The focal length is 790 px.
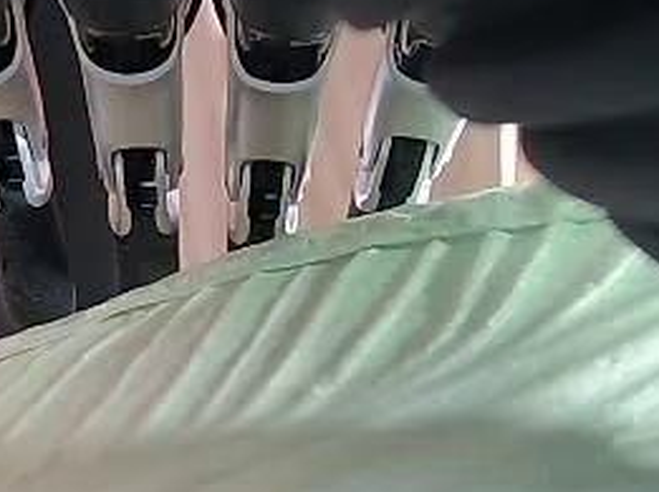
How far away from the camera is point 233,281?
113 mm

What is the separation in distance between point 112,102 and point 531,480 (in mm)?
87

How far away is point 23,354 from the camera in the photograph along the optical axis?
0.107 m

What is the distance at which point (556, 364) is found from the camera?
0.112m

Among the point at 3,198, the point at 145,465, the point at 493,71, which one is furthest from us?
the point at 3,198

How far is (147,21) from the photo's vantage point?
0.113m

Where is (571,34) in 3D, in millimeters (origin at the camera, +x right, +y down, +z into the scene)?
(15, -13, 57)

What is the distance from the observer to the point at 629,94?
0.058m

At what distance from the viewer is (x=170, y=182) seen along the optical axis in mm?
153

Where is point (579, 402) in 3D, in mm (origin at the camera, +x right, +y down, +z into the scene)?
(34, 22, 110)

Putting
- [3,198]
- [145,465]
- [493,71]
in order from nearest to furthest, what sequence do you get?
[493,71]
[145,465]
[3,198]

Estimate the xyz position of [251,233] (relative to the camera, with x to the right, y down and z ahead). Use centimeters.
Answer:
(-1.5, -0.2, 15.9)

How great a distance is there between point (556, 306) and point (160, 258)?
0.077m

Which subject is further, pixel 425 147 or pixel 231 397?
pixel 425 147

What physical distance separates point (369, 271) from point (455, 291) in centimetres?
1.2

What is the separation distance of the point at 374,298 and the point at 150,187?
0.057m

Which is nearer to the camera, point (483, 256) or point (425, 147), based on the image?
point (483, 256)

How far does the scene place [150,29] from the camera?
4.54 inches

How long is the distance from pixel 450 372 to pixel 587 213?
0.096ft

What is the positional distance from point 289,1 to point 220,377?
4.9 cm

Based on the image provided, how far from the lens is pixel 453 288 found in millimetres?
116

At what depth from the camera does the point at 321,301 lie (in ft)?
0.369
